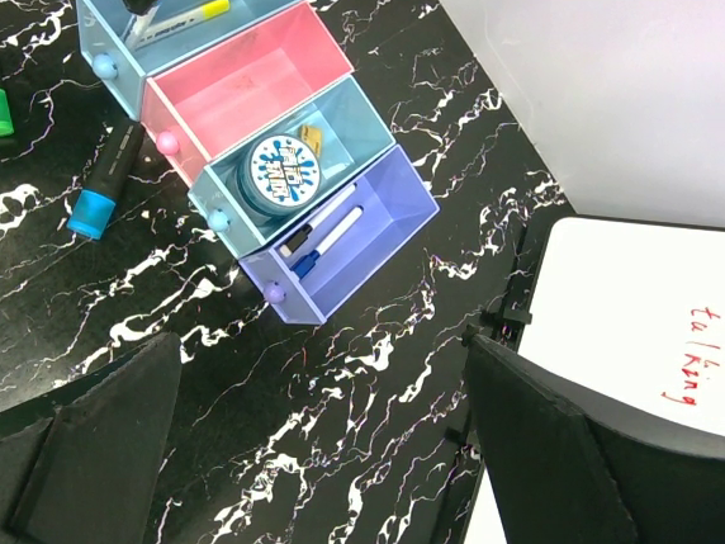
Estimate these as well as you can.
Find the left/right offset of the blue-capped marker at (100, 193) relative to the tips of the gripper. Measure in inches. Answer in JSON. Use signs: + is right.
Answer:
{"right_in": -6.9}
How much further along its pointing direction must the tool tip go to reach the level of the blue-capped marker at (100, 193) (inches)? Answer in JSON.
Answer:
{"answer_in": 8.9}
Compute the depth of the blue bin at (358, 136) in camera coordinates. Measure in inches. Answer in JSON.
Answer:
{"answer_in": 19.0}
Give the depth of the pink bin at (211, 103) relative to the camera. Measure in inches. Answer in JSON.
Answer:
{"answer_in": 17.8}
Could you tell me how far to the left or right the pink bin at (211, 103) is from the fingers (inches)? Answer in JSON. Positive means right.
Answer:
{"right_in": -4.0}
